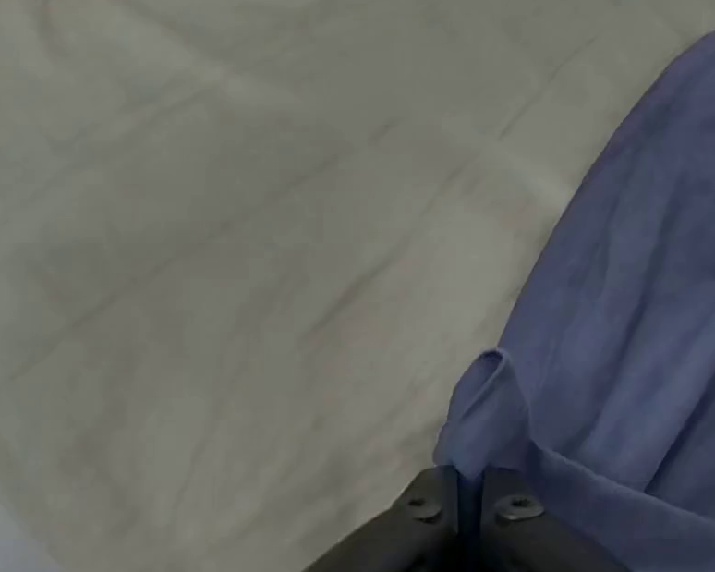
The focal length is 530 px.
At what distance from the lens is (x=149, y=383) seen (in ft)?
0.527

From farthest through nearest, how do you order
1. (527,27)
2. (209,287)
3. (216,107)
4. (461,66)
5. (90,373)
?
(527,27), (461,66), (216,107), (209,287), (90,373)

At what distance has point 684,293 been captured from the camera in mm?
194

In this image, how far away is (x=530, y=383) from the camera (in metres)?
0.171

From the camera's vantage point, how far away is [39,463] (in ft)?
0.470

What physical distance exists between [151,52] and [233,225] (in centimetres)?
11.9

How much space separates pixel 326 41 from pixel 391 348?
169mm

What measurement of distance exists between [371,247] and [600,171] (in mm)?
121

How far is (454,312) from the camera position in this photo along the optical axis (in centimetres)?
18.4

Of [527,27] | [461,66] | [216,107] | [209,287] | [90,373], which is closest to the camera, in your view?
[90,373]

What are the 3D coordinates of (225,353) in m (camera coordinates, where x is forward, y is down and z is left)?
(0.169, 0.022, 0.043)

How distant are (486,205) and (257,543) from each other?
153 mm

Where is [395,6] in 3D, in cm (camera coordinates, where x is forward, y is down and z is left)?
(27.9, -16.3, -1.7)

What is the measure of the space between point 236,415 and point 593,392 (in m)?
0.121

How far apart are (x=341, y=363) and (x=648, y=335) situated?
0.389ft

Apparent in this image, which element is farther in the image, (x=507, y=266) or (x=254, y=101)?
(x=254, y=101)

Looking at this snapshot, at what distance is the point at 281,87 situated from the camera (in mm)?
233

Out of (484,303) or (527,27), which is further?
(527,27)

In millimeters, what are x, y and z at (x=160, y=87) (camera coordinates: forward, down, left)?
(225, -89, 95)

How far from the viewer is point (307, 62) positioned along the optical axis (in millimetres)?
244

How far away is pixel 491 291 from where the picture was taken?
0.190 m

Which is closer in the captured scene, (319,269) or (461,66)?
(319,269)

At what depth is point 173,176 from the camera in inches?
7.90
